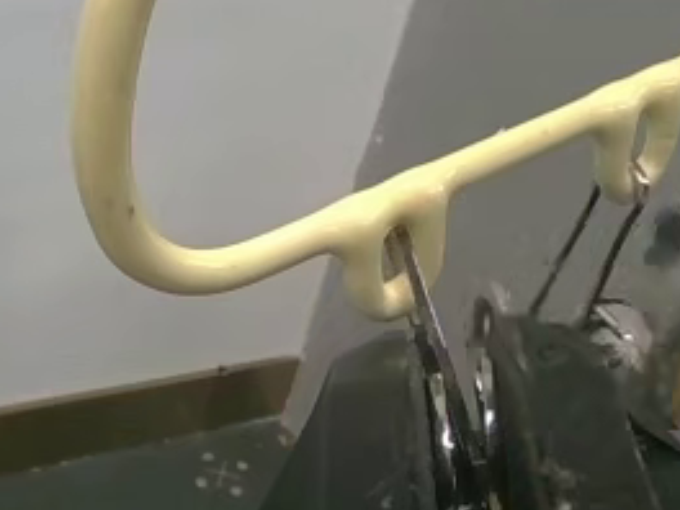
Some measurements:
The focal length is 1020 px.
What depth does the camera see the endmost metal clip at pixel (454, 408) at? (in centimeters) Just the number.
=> 8.9
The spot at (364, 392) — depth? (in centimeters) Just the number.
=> 8.5
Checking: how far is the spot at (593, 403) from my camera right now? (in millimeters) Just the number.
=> 80
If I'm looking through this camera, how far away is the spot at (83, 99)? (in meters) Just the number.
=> 0.087
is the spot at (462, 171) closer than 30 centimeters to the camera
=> yes
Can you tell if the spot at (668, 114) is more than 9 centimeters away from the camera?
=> yes
